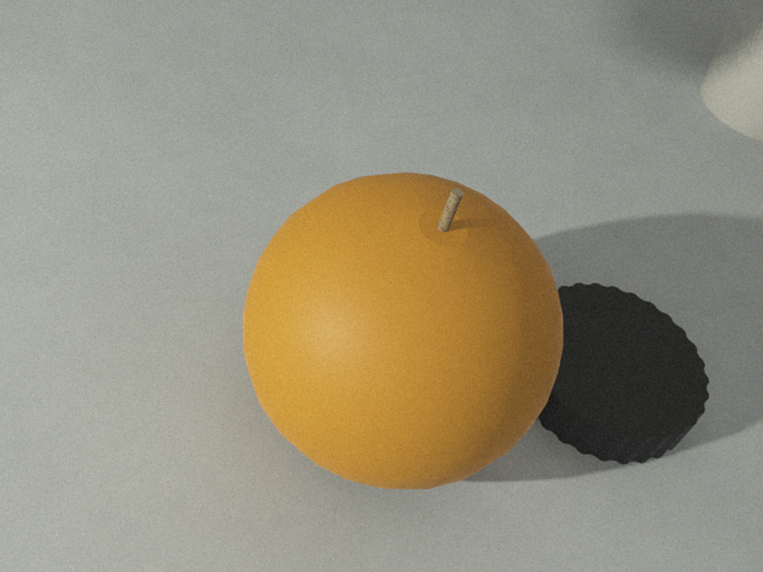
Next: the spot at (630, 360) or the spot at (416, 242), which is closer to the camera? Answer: The spot at (416, 242)
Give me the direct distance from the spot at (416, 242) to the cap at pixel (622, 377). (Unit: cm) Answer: 9.3 centimetres
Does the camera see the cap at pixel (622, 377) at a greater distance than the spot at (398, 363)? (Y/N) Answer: Y
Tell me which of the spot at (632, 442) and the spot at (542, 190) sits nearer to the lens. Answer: The spot at (632, 442)
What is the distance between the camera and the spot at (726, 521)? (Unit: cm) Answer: 23.6 centimetres
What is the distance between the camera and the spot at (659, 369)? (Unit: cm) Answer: 24.9 centimetres
